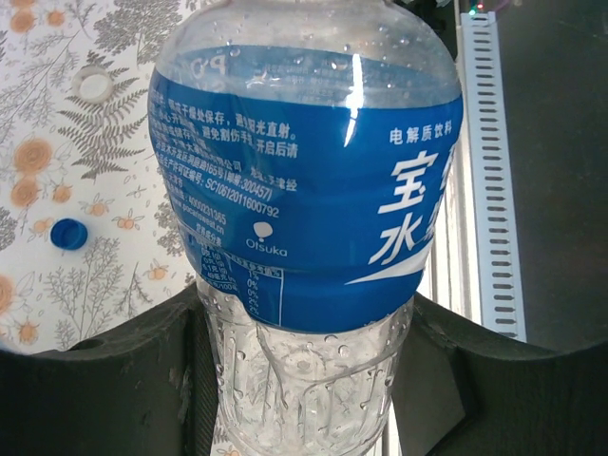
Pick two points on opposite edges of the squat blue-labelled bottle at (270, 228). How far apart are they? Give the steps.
True size ~ 5.4 cm
Endpoints: (180, 228), (433, 228)
Size in the image = 433 - 180 = 253 px
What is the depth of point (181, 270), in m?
0.363
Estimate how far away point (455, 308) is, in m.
0.350
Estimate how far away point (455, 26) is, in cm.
41.8
